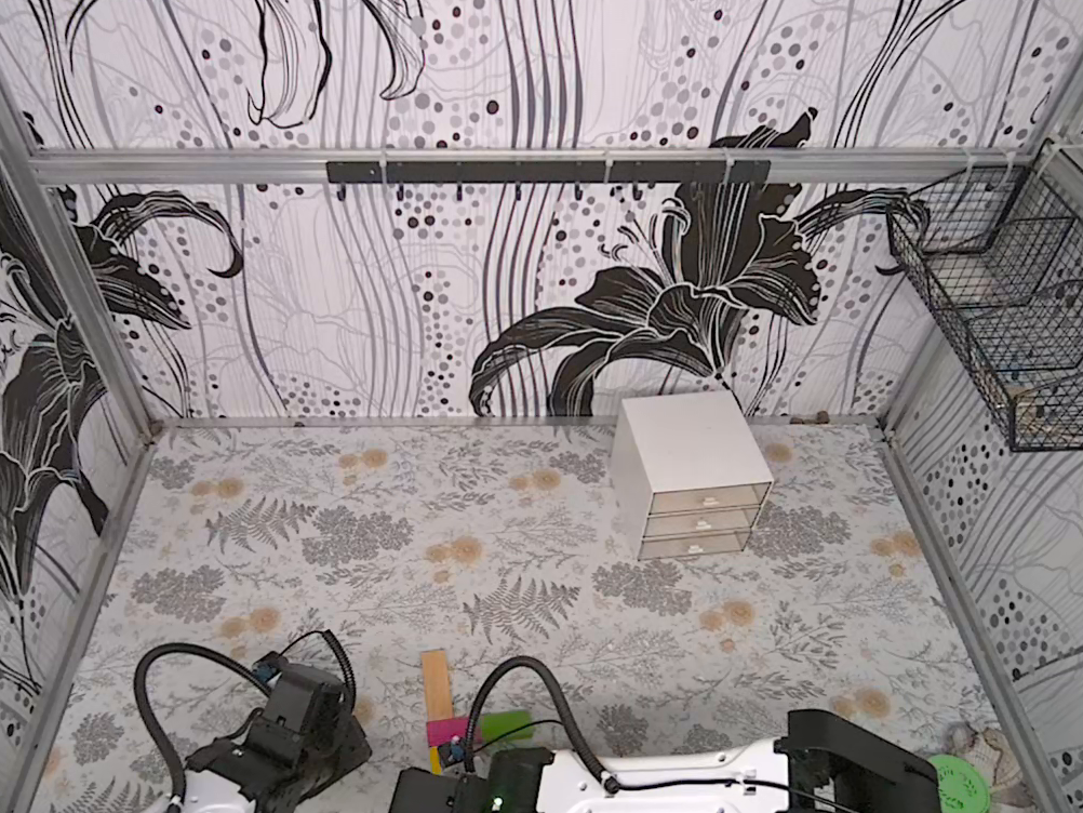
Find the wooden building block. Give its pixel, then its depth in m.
(437, 671), 0.956 m
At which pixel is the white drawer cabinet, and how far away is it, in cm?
(692, 474), 98.1 cm
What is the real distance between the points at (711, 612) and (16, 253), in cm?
96.5
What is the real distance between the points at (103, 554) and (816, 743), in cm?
100.2
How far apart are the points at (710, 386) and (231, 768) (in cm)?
90.7
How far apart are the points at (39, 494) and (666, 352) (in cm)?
87.8
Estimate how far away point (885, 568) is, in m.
1.065
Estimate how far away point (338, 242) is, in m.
1.043
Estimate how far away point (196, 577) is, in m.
1.062
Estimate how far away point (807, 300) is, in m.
1.118
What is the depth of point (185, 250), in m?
1.046
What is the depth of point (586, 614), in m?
1.018
